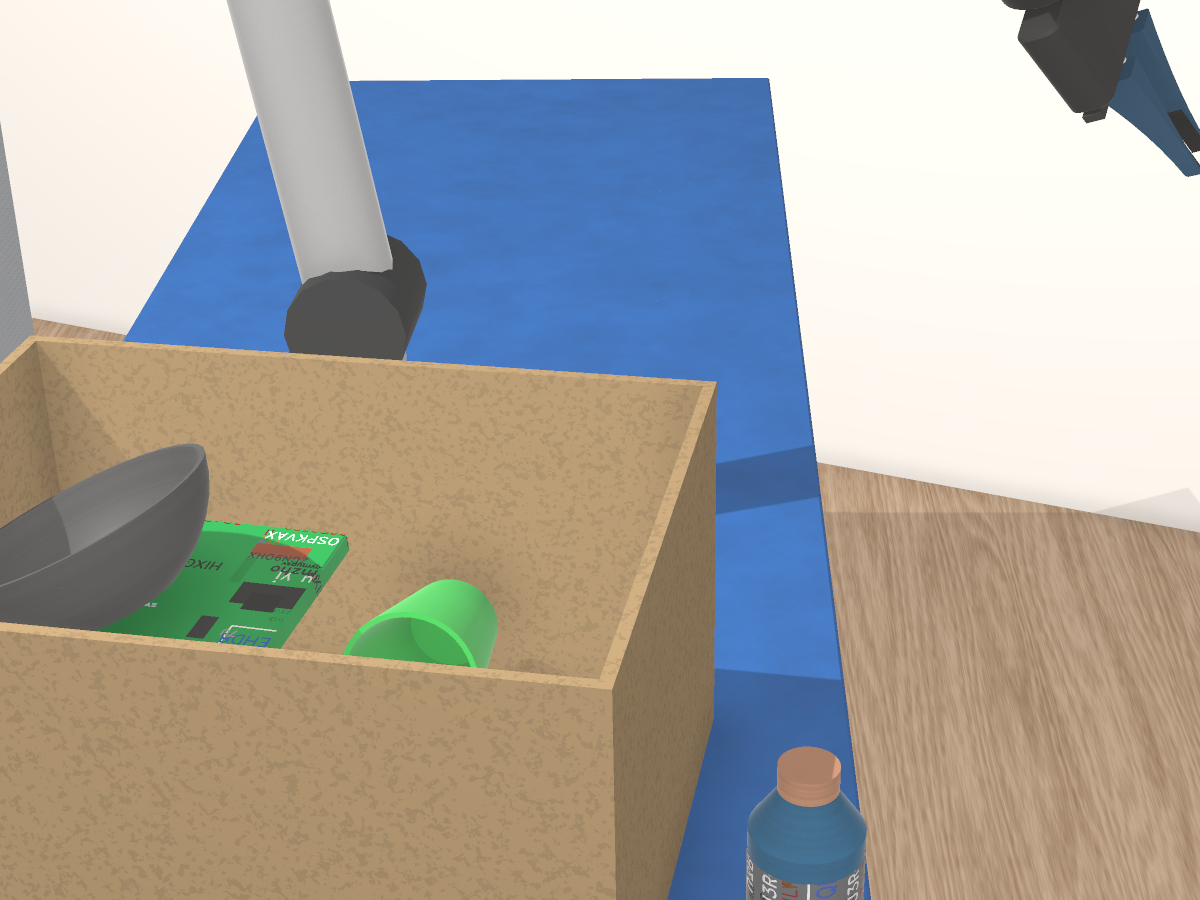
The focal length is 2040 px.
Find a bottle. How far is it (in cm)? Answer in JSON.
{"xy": [806, 834], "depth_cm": 95.6}
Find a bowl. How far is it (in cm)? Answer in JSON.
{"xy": [114, 559], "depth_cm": 99.6}
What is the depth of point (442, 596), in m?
1.127
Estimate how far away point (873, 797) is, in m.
2.671
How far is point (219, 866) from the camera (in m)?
0.930
